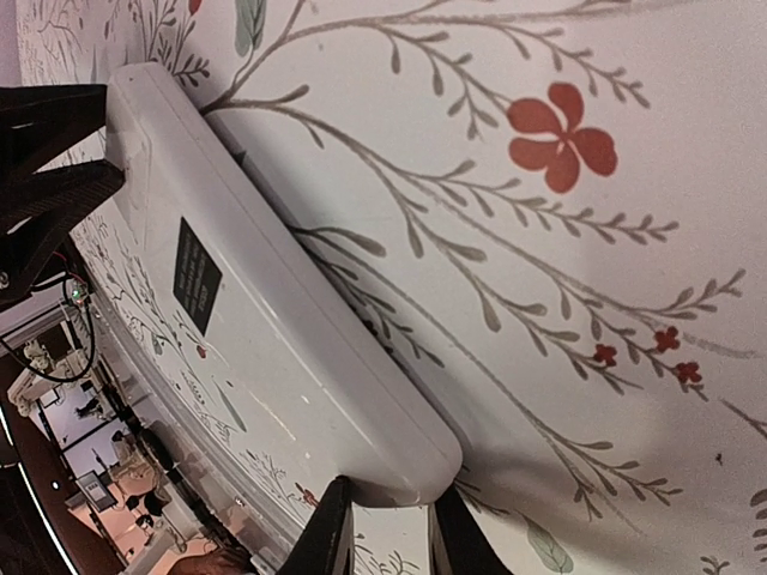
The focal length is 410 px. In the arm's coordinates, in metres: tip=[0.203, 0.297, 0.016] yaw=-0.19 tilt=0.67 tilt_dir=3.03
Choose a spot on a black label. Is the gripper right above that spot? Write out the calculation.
Black label: at (198, 274)
Going straight down, the gripper lands at: (390, 495)
Gap right in the image ≈ -0.048 m
Gap up in the image ≈ 0.052 m
Image right, in the arm's axes = (cos(yaw), sin(yaw)) = (cos(-0.19), sin(-0.19)) = (0.982, -0.189)
Image up, in the arm's axes = (-sin(yaw), cos(yaw)) = (0.189, 0.982)
Move = gap right * image right + gap up * image up = -0.048 * (0.982, -0.189) + 0.052 * (0.189, 0.982) = (-0.037, 0.060) m
Goal = tip + move = (0.203, 0.297) + (-0.037, 0.060) = (0.166, 0.357) m
Length of the move = sqrt((-0.037)^2 + 0.060^2) = 0.070 m
Lined up (within 0.02 m)? 0.070 >= 0.02, so no
